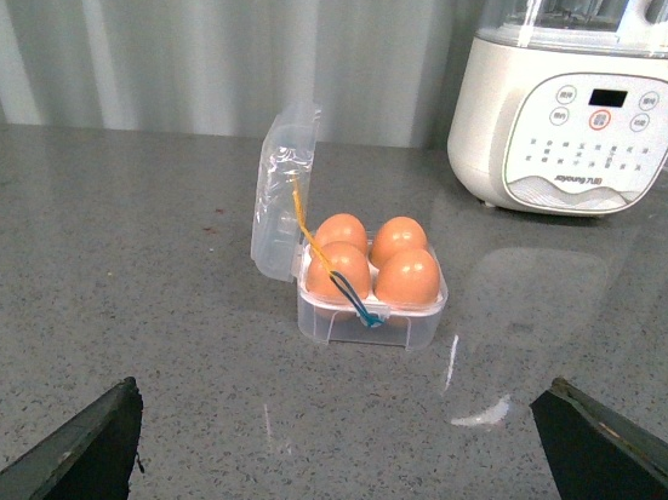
**To center the gripper on the box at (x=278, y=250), go left or right? Tell me briefly.**
Left, judging by the image.

**What is the depth gap between the gripper fingertips and the egg at (x=401, y=233), along the approach direction only? In millimeters, please. Tell me briefly.**
The egg at (x=401, y=233): 243 mm.

**I want to know how far the box is from the camera. In millimeters, please. Tell me briefly.**
It's 301 mm away.

